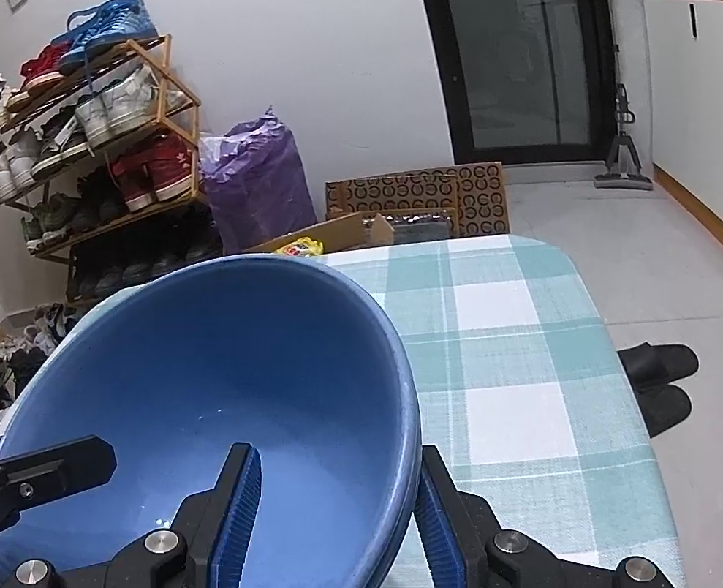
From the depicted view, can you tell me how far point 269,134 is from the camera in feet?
3.106

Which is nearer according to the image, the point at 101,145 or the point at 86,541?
the point at 86,541

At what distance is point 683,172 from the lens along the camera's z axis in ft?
4.524

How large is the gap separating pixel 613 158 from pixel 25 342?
2471mm

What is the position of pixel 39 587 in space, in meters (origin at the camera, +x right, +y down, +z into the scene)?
(-0.056, 0.050, 0.050)

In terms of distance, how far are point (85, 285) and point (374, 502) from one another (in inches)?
55.82

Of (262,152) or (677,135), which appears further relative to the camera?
(677,135)

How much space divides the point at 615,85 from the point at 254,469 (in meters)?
1.985

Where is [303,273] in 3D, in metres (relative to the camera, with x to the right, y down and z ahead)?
(-0.021, -0.008, 0.165)

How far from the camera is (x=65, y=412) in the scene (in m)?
0.164

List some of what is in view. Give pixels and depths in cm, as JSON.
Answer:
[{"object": "checked tablecloth", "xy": [516, 352], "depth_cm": 36.6}, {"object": "purple bag", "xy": [259, 183], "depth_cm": 98.0}, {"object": "deep blue bowl", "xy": [202, 368], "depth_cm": 19.3}, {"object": "shoe rack", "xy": [91, 148], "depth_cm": 94.4}]

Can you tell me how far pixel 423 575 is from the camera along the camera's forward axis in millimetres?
222

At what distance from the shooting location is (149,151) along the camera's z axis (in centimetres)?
99.1

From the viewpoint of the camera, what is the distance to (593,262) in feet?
4.091

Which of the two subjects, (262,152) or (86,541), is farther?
(262,152)

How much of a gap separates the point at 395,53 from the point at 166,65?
0.594 m

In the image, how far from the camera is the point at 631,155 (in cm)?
160.1

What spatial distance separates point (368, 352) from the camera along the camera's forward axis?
0.142 metres
